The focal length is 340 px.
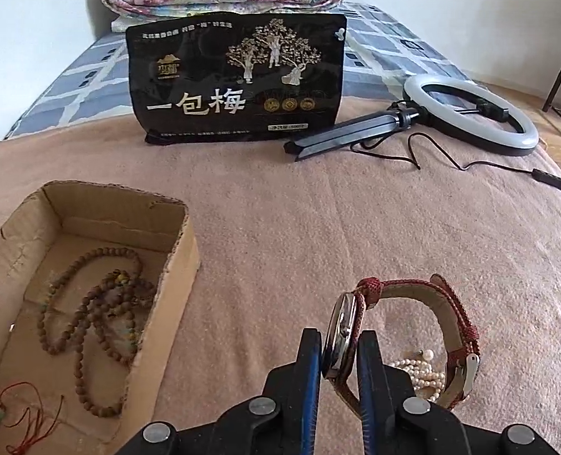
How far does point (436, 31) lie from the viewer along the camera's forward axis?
1.351m

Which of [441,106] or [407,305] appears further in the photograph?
[441,106]

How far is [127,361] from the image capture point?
20.9 centimetres

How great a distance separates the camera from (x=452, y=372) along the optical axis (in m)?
0.107

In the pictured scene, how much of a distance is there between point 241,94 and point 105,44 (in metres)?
0.735

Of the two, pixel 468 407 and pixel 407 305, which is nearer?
pixel 468 407

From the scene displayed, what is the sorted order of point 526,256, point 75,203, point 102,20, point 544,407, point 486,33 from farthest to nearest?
point 486,33
point 102,20
point 526,256
point 75,203
point 544,407

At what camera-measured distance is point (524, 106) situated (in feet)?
4.635

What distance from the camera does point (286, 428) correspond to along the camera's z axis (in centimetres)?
7.1

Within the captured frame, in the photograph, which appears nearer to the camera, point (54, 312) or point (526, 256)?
point (54, 312)

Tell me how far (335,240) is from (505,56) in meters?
1.884

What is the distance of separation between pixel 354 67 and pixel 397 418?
0.689m

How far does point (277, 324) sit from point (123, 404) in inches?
5.06

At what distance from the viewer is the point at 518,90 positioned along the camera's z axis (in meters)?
1.572

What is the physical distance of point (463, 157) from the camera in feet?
1.327

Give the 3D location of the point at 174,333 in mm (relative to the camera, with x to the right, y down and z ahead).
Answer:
(-78, 74, 228)

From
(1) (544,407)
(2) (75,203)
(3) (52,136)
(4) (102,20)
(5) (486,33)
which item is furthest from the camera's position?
(5) (486,33)

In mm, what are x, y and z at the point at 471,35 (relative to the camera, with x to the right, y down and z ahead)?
(921, -1015, 1350)

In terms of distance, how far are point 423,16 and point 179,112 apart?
149.1 centimetres

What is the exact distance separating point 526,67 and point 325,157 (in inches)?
75.53

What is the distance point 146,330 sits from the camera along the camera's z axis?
0.171m

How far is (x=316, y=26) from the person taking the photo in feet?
1.017

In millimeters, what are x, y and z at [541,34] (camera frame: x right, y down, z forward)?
(1380, -1146, 1270)
